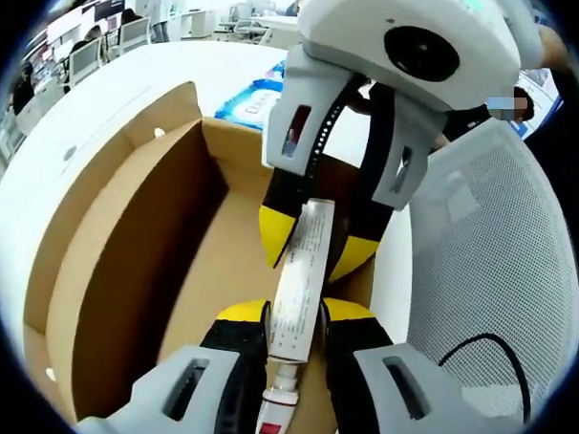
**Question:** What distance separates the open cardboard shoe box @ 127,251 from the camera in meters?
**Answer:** 0.102

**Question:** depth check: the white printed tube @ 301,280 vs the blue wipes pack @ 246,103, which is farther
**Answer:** blue wipes pack

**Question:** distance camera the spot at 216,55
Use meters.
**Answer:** 0.431

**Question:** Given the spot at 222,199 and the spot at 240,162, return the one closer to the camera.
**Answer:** spot at 240,162

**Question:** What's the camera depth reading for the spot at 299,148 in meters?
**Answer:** 0.094

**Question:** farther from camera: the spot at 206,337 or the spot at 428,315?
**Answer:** spot at 428,315

